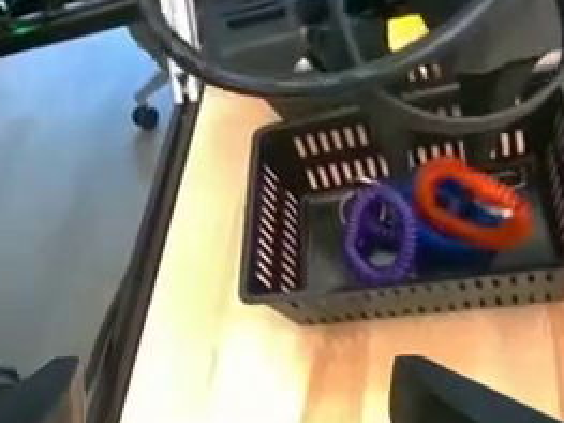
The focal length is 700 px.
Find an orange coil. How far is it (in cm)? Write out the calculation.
Pixel: (502, 237)
Edge pixels: (416, 179), (529, 236)
Span in the image = √((529 - 416)² + (236 - 179)²) = 127 px
Real span ≈ 6.1 cm
Depth = focal length × real span / span in the image = 700 × 6.1 / 127 = 33.6 cm
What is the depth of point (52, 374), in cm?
9.6
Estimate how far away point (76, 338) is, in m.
1.583
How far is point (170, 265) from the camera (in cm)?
43.5
